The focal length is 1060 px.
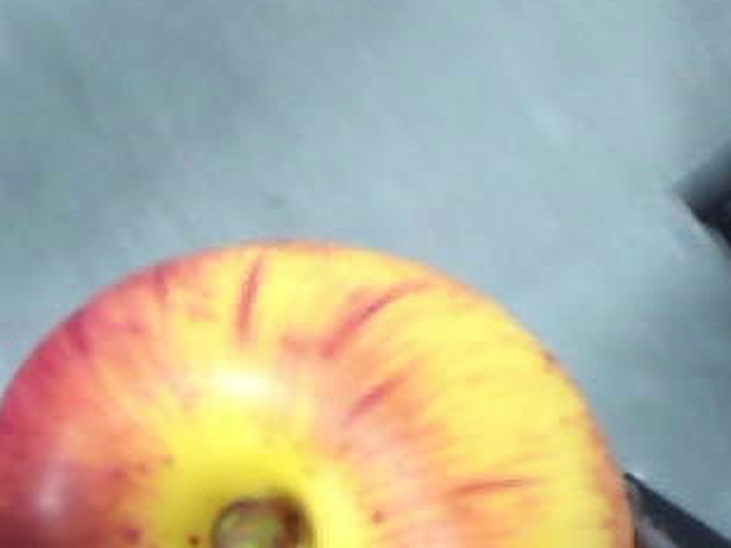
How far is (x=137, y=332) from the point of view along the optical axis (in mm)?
100

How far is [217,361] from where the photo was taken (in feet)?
0.32

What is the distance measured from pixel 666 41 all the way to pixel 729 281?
0.304ft

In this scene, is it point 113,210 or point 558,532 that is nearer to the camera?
point 558,532

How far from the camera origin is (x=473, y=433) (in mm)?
93

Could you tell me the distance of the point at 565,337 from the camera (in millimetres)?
388

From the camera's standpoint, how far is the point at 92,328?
102mm

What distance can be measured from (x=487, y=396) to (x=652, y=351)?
307 millimetres

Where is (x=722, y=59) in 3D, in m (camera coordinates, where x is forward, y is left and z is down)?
(0.403, -0.133, -0.080)

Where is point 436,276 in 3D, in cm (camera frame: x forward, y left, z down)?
(10.7, -0.7, 0.0)

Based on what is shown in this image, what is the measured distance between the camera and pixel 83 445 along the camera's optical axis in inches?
3.69

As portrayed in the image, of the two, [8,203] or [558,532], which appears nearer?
[558,532]

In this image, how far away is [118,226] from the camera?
391 millimetres

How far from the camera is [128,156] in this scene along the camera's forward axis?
395mm

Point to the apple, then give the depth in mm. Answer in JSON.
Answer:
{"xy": [285, 544], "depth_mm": 92}

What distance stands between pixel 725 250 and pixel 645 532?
0.30 metres

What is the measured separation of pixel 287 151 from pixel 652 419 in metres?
0.16
